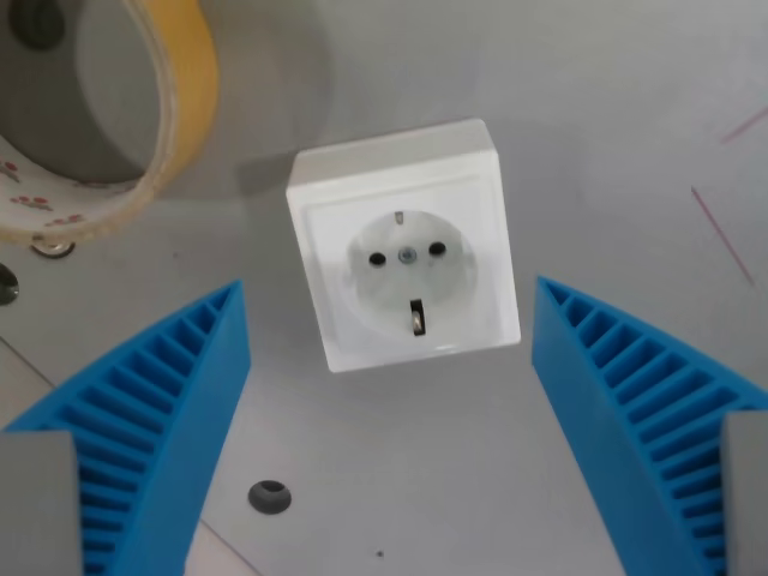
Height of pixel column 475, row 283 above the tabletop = 4.8 cm
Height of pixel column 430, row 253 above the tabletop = 3.1 cm
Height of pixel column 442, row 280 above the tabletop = 3.4 cm
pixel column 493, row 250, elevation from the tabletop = 4.7 cm
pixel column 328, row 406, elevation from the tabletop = 0.0 cm
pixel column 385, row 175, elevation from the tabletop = 4.5 cm
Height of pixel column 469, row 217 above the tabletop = 4.8 cm
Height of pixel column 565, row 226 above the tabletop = 0.0 cm
